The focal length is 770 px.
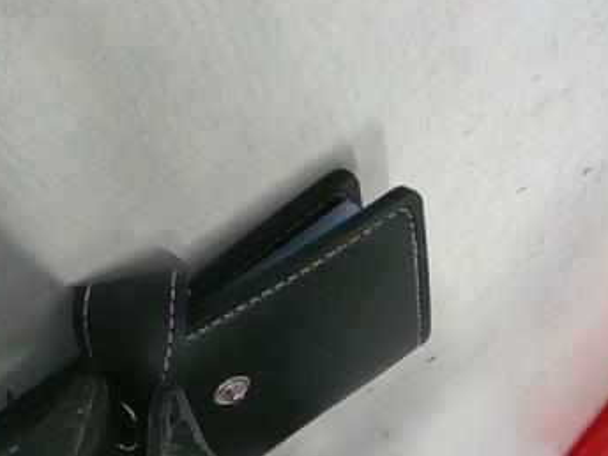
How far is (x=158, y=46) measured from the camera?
119 mm

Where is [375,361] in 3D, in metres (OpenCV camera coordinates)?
(0.017, 0.034, 0.195)

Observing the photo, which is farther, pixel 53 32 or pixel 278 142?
pixel 278 142

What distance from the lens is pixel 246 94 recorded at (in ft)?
0.456

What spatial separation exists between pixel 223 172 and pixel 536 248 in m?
0.170

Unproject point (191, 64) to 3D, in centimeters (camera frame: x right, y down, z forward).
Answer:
(-1.9, -2.6, 12.6)

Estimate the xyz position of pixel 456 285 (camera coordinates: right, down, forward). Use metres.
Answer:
(0.049, 0.020, 0.266)

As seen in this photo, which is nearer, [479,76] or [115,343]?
[115,343]

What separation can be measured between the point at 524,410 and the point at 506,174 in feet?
0.938

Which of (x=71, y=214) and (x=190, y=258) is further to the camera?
(x=190, y=258)

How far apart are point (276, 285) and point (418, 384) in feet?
0.575

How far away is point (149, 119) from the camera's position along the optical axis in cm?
12.7

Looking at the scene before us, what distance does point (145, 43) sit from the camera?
117mm

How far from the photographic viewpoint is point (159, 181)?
0.455ft

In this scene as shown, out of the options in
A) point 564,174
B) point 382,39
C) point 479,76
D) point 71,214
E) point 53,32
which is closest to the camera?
point 53,32

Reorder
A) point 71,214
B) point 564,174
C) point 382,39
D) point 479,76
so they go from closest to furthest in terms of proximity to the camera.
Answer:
1. point 71,214
2. point 382,39
3. point 479,76
4. point 564,174

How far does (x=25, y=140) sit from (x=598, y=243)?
0.266 meters

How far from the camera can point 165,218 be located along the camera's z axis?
0.482 ft

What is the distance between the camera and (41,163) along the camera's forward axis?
11.8 cm

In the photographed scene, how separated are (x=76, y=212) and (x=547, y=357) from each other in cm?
33.1

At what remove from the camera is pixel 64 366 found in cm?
15.6

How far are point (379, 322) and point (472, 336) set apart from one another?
137mm

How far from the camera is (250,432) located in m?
0.180
